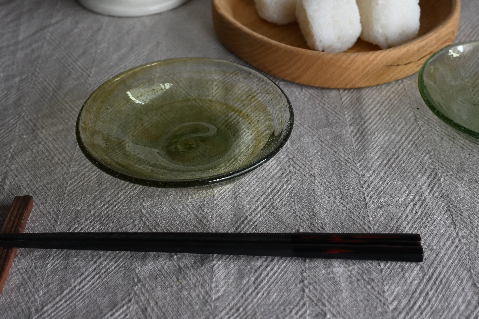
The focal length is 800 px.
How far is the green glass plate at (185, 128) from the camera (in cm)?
48.7
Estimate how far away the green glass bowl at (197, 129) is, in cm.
48.7
